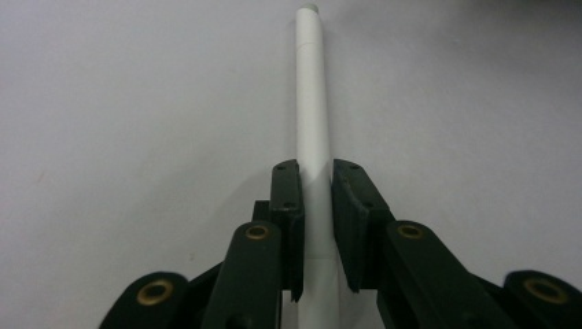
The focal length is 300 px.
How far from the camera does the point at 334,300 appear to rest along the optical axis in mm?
79

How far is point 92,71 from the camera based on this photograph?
14.7 centimetres

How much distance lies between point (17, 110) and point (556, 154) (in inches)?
9.35

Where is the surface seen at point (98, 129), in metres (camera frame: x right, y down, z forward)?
(-0.086, -0.016, 0.132)

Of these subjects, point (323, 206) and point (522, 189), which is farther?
point (522, 189)

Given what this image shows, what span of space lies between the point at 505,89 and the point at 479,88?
1.2 centimetres

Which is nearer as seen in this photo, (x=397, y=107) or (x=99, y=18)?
(x=397, y=107)

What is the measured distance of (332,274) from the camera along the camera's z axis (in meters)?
0.080

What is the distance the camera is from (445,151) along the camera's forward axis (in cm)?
12.3

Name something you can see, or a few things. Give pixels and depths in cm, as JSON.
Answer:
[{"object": "white pen", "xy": [312, 124], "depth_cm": 10.0}]

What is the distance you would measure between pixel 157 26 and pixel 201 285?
14.9cm

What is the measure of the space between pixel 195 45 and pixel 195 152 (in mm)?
63

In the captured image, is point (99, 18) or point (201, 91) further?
point (99, 18)

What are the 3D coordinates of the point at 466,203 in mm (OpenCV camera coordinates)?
(67, 15, 113)

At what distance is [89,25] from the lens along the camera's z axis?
161 mm

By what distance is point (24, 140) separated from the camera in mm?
130

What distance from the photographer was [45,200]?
0.118 m

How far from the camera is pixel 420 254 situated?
59 millimetres
